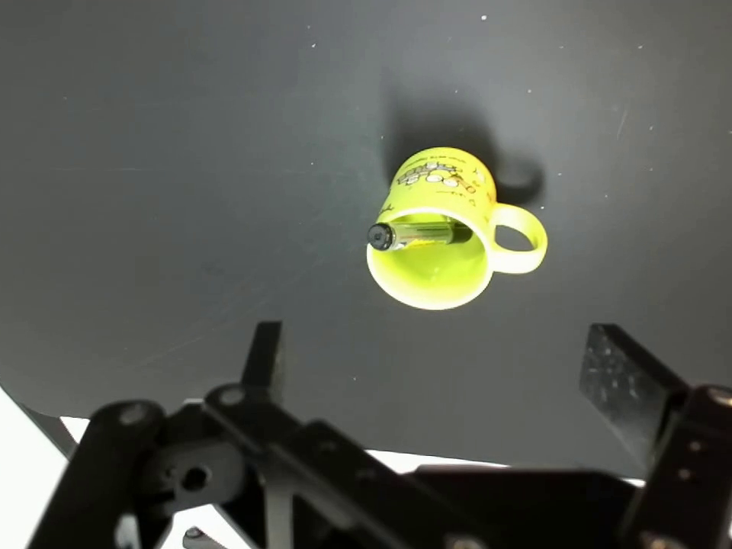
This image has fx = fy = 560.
Input: how far between the marker at (x=423, y=232) and the surface at (x=658, y=178)
Output: 17.7 centimetres
Input: Between the marker at (x=423, y=232) and the surface at (x=470, y=353), which is nearer the lens?
Output: The marker at (x=423, y=232)
Input: Can you tell me which is farther away, the surface at (x=509, y=396) or the surface at (x=444, y=130)?
Output: The surface at (x=509, y=396)
Input: Give the depth of the surface at (x=85, y=44) relative to the camera.
Output: 44.6 centimetres
Input: Camera-to-surface at (x=730, y=174) range?
Output: 41.8 centimetres
Input: Depth to the surface at (x=658, y=178), please.
Output: 43.0 centimetres
